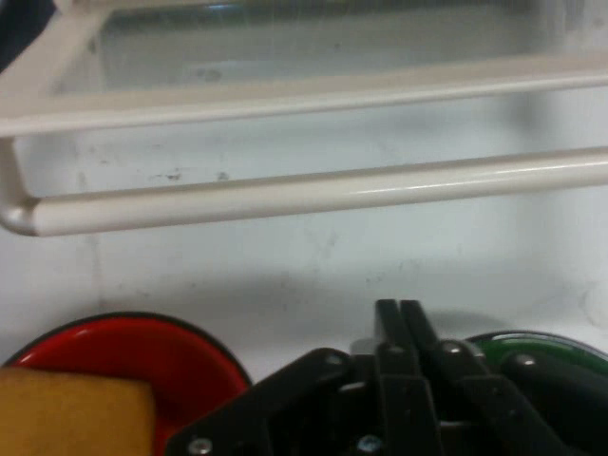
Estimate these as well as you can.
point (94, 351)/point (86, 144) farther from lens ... point (86, 144)
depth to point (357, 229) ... 38.9 centimetres
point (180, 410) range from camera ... 32.3 centimetres
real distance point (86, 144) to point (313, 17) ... 21.0 centimetres
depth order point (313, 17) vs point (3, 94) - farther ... point (313, 17)
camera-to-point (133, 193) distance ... 27.9 centimetres
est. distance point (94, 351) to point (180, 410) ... 5.8 centimetres
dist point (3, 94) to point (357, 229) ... 22.2 centimetres
